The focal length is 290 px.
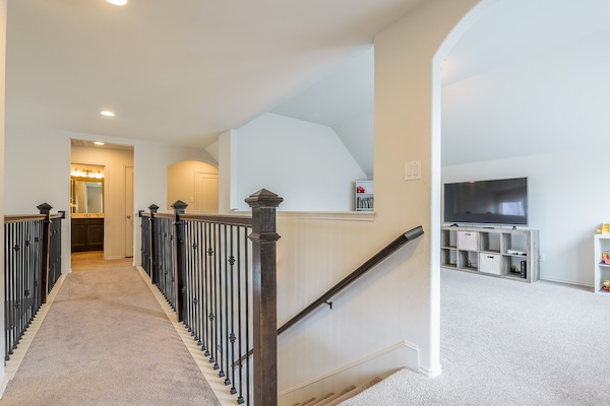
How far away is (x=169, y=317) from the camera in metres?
2.56

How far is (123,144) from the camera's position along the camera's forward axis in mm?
5129

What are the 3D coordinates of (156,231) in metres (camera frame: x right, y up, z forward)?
(-1.83, -0.36, 3.67)

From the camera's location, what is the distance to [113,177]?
6107mm

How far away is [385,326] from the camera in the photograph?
192 cm

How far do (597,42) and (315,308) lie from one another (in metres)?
3.68

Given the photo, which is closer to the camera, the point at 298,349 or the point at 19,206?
the point at 298,349

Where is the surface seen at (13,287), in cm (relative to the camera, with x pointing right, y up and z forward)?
(-209, -61, 215)

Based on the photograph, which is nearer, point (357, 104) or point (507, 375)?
point (507, 375)

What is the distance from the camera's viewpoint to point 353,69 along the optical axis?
3.39 metres

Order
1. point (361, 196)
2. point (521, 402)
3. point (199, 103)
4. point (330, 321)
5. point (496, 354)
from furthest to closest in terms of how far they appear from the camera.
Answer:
point (361, 196) → point (199, 103) → point (330, 321) → point (496, 354) → point (521, 402)

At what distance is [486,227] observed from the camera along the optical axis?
4.74 meters

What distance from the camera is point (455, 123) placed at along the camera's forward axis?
179 inches

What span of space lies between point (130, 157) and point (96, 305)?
426cm

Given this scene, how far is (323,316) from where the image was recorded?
2518 mm

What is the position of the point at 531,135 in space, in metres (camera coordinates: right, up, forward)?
(3.18, 0.95, 4.09)

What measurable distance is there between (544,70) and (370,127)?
2.63 meters

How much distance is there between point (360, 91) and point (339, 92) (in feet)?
0.99

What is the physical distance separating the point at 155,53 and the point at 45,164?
3.54m

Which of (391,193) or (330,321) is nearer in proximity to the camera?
(391,193)

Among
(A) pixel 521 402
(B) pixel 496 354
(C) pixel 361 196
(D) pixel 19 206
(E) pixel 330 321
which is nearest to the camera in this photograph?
(A) pixel 521 402

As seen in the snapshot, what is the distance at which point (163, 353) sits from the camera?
194 cm

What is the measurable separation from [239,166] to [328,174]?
80.2 inches
